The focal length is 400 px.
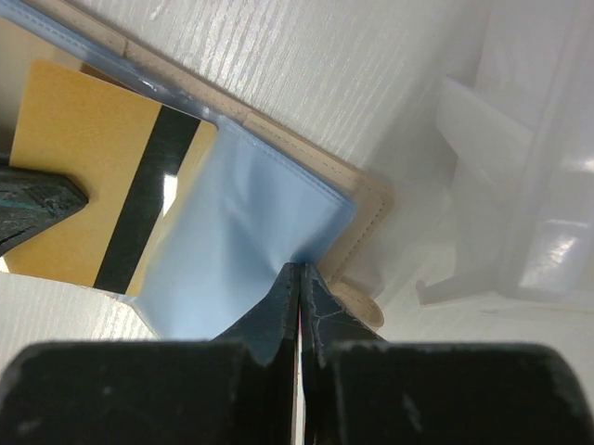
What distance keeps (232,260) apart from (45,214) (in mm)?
63

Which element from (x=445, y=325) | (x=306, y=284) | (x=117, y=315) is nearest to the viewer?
(x=306, y=284)

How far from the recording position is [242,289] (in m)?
0.154

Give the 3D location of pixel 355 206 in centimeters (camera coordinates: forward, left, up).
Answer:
(13.8, -2.0, 0.6)

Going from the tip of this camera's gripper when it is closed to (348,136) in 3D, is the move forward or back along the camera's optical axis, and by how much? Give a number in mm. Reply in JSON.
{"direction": "back", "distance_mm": 19}

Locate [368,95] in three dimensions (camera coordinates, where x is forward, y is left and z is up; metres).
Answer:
(0.124, -0.022, 0.039)

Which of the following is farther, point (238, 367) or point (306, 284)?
point (306, 284)

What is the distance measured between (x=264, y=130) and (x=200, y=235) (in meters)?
0.046

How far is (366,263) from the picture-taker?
151 millimetres

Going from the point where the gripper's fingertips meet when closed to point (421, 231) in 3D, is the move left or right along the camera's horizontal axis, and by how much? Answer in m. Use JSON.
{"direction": "right", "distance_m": 0.044}

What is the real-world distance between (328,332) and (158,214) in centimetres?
8.9

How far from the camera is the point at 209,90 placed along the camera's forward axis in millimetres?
130

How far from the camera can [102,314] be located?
0.182 meters

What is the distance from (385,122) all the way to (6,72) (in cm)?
12.7

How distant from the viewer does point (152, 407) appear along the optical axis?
3.1 cm

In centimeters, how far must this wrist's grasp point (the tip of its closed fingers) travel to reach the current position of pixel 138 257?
6.2

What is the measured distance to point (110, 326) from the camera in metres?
0.185

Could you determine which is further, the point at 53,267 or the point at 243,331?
the point at 53,267

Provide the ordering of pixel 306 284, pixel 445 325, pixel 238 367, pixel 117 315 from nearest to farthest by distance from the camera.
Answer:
pixel 238 367, pixel 306 284, pixel 445 325, pixel 117 315

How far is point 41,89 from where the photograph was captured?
117 millimetres

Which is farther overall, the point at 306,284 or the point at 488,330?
the point at 488,330

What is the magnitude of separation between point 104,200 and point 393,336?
0.122 meters

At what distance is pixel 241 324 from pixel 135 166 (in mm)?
75

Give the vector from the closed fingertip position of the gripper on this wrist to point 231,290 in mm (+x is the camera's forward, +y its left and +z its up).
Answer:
(6, 26, -9)

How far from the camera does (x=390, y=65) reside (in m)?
0.119

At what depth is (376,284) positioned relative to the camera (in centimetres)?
15.4

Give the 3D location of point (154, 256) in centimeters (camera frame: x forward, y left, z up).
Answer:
(15.6, 5.5, -1.3)
